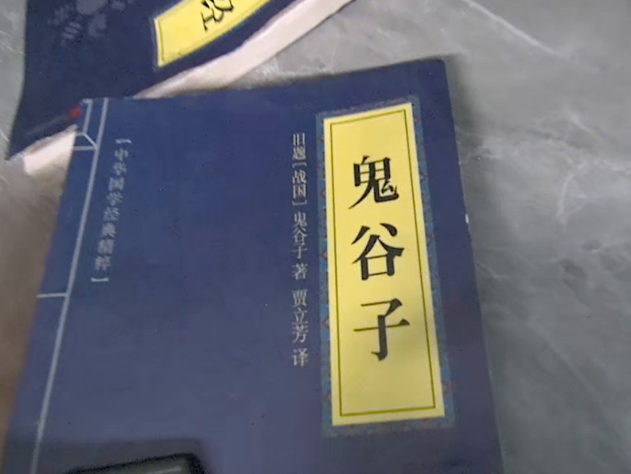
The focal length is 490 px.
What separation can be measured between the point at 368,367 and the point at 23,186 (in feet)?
0.708

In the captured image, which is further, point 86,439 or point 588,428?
point 86,439

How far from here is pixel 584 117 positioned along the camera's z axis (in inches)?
5.75

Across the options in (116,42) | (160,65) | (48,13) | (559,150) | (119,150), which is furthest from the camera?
(48,13)

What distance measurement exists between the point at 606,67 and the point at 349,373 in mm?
119

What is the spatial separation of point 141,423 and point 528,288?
0.117 meters

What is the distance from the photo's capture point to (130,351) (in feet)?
0.510

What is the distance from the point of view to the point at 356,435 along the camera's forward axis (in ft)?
0.421

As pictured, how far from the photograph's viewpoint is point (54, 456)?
0.148m

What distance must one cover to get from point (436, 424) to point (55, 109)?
21.3cm

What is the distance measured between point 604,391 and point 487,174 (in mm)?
70

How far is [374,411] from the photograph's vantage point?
0.129m

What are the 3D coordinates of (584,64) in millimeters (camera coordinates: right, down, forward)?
(88, -52, 150)

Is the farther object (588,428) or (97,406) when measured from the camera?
(97,406)

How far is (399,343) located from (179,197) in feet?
0.291

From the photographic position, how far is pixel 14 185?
0.272 m

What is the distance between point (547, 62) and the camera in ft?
0.512

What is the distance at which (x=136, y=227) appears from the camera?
0.173 m

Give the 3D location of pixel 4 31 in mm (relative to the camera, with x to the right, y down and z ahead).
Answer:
(-180, -113, 315)

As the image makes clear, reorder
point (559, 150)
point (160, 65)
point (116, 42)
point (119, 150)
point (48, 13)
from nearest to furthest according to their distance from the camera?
point (559, 150)
point (119, 150)
point (160, 65)
point (116, 42)
point (48, 13)

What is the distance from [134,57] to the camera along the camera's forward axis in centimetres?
23.5

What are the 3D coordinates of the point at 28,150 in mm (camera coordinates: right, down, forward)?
(-122, -35, 230)

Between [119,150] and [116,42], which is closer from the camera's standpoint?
[119,150]
